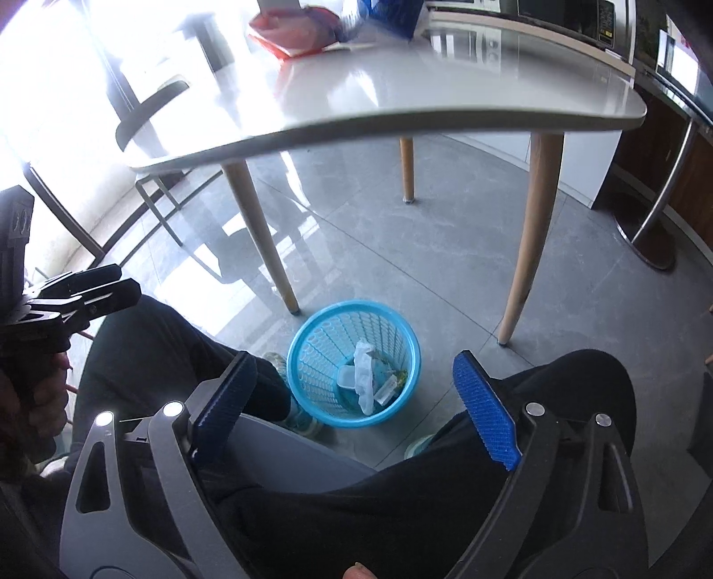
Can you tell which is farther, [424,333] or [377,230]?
[377,230]

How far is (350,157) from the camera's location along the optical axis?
1.367m

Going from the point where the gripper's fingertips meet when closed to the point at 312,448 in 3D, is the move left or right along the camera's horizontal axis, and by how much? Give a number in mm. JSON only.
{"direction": "left", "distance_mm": 52}

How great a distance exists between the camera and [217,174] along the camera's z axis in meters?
1.615

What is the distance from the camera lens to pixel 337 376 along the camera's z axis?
709 millimetres

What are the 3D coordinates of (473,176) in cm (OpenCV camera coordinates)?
(55.4, -49.2, 113.2)

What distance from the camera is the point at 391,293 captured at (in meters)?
0.886

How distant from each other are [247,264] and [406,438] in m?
0.884

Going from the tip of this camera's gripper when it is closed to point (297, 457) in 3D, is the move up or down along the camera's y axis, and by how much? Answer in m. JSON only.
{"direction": "down", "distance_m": 0.167}

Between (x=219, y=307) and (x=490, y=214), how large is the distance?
114.1 centimetres

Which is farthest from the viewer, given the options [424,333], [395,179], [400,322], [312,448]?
[395,179]

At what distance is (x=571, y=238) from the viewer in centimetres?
85.3

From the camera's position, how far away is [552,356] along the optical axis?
25.77 inches

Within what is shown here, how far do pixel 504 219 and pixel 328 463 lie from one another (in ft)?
3.433

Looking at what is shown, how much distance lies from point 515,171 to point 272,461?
143.9 centimetres

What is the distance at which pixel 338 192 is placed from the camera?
1216 millimetres

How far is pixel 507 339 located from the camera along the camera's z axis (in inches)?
26.58

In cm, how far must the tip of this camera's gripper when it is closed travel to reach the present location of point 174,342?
36.8

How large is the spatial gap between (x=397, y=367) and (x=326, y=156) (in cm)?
120.0

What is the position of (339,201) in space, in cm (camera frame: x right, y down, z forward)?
(-7.0, -35.6, 118.1)

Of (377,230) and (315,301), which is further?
(377,230)

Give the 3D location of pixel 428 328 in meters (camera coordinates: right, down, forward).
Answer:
(0.221, 0.141, 0.797)

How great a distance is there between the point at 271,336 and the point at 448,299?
1.931ft

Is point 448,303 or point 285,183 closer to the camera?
point 448,303

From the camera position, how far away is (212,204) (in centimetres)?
141.1

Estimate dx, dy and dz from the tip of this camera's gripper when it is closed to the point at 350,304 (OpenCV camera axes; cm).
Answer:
(-1.2, 1.5, 47.4)

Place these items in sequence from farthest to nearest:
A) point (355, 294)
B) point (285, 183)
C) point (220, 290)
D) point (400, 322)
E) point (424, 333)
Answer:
1. point (285, 183)
2. point (220, 290)
3. point (355, 294)
4. point (424, 333)
5. point (400, 322)
